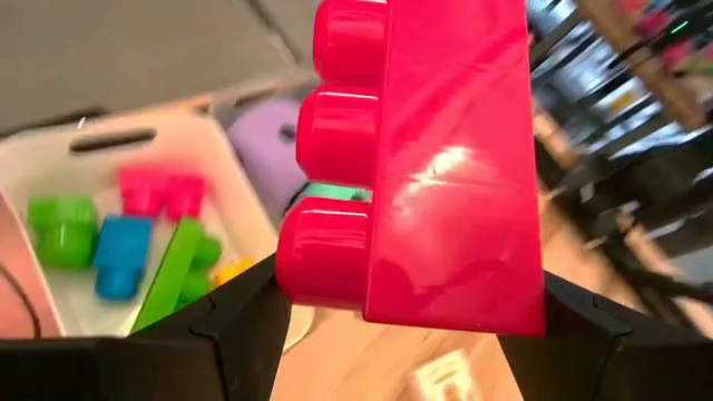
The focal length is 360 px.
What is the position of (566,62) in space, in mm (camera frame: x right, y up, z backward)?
(1575, 1070, -2712)

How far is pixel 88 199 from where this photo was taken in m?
0.24

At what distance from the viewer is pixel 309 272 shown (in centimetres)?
8.1

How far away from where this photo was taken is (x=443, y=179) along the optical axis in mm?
82

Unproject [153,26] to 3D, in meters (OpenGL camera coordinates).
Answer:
(-0.844, 0.729, -1.465)

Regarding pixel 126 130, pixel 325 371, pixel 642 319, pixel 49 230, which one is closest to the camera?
pixel 642 319

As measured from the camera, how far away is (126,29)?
1.40 m

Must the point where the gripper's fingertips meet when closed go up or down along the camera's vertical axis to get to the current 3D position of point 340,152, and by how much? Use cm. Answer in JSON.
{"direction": "up", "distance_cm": 3.2}

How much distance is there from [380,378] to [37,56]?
5.030ft

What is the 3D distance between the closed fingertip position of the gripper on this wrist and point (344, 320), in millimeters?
265

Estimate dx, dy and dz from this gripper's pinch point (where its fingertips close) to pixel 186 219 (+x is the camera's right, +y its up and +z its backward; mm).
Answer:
(-148, 6, -177)

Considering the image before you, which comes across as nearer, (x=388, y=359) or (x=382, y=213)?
(x=382, y=213)

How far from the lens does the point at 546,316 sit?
74 mm

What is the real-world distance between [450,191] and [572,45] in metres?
3.02

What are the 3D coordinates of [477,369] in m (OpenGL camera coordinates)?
(0.132, -0.185, -0.400)

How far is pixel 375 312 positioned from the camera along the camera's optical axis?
74 mm

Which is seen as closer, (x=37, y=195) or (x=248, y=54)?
(x=37, y=195)

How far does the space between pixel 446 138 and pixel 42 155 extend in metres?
0.27

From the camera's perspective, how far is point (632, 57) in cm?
147.3

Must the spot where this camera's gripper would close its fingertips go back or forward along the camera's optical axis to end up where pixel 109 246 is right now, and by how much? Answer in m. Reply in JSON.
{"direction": "forward", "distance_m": 0.145}

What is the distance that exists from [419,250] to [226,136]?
26.9cm

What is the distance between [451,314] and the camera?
74mm

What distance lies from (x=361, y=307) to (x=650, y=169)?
61.8 cm

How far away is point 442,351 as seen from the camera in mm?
390

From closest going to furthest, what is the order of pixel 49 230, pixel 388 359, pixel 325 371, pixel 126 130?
pixel 49 230
pixel 126 130
pixel 325 371
pixel 388 359

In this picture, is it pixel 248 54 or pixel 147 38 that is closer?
pixel 147 38

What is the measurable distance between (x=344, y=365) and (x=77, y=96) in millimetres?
1359
